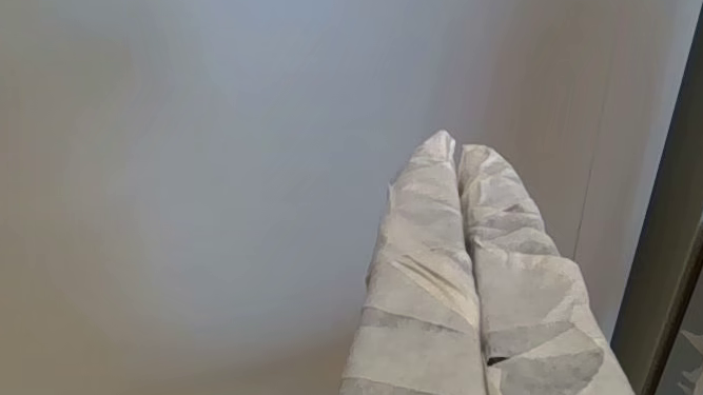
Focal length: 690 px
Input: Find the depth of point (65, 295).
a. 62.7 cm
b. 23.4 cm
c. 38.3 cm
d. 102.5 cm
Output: c. 38.3 cm
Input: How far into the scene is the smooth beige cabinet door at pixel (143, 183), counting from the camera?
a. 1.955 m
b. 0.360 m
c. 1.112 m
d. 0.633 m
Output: b. 0.360 m
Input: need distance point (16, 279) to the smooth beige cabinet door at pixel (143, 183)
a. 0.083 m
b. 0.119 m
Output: a. 0.083 m
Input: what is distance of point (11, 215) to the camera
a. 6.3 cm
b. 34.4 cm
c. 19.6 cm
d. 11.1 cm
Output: b. 34.4 cm
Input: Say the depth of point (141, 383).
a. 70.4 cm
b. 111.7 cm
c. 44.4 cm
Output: c. 44.4 cm
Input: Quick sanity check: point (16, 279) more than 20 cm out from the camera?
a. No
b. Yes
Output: b. Yes
